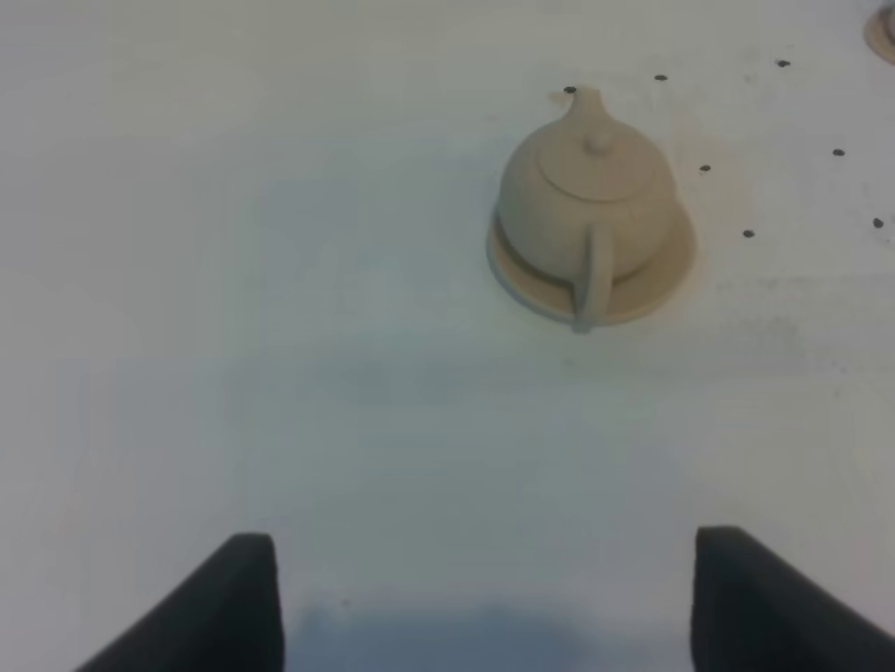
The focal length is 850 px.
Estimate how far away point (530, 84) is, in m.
0.425
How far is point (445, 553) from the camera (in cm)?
29.7
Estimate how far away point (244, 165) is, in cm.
39.9
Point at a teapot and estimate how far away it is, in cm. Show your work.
Pixel: (592, 217)
Opposite edges: (521, 297), (657, 149)
Span in the image = √((657 - 521)² + (297 - 149)²) = 201 px
Physical span ≈ 7.8 cm
Distance = focal length × physical span / span in the image = 850 × 7.8 / 201 = 33.0 cm
